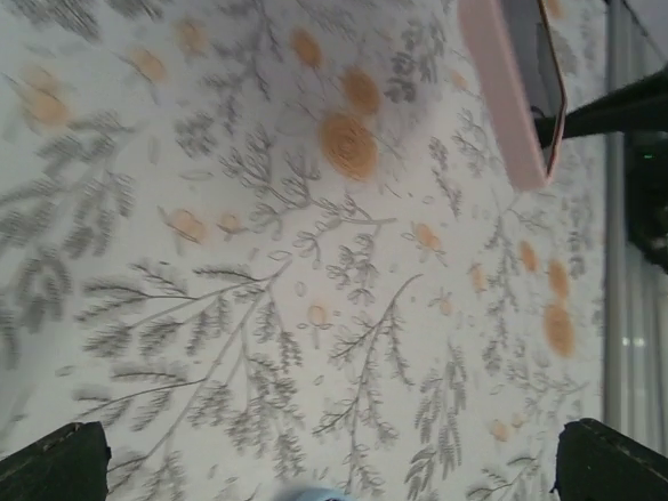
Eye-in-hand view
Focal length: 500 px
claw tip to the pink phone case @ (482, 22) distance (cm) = 13.7
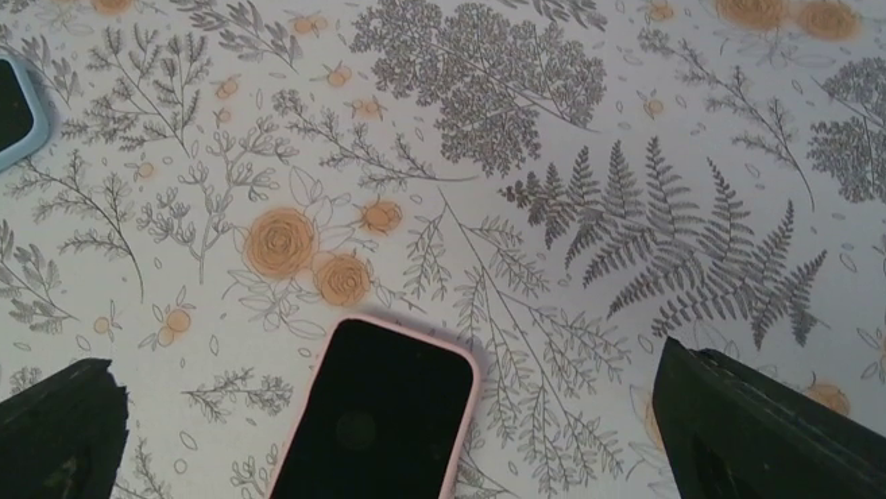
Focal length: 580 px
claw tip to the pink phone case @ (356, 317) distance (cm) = 19.0
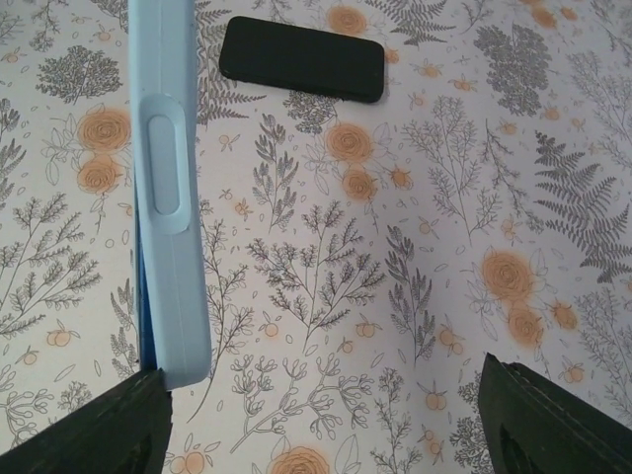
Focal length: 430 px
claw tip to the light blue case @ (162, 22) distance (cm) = 8.4
